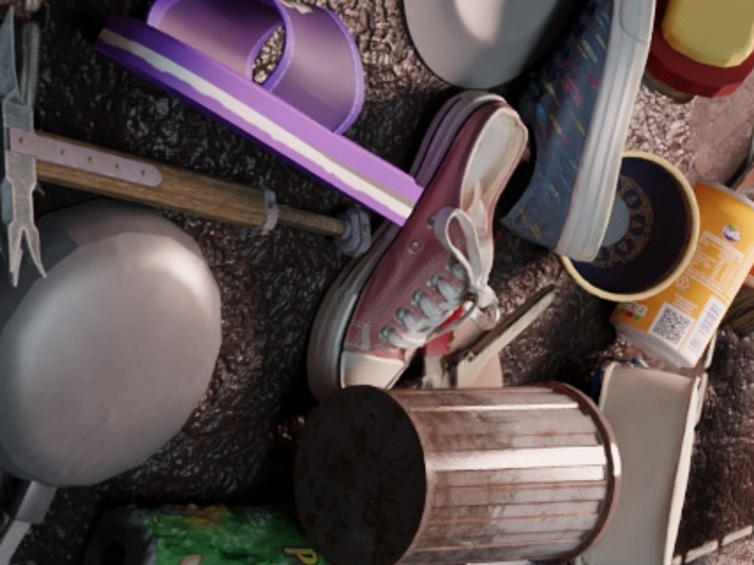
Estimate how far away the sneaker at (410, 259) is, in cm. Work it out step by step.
Edges: (502, 97), (317, 400)
Physical size across the line of sight ~ 23.8 cm
Apparent size = sqrt((502 - 317)**2 + (400 - 97)**2) = 355 px
Focal length ~ 1620 px
Distance from the camera = focal length * physical size / apparent size = 1620 * 23.8 / 355 = 108.6 cm
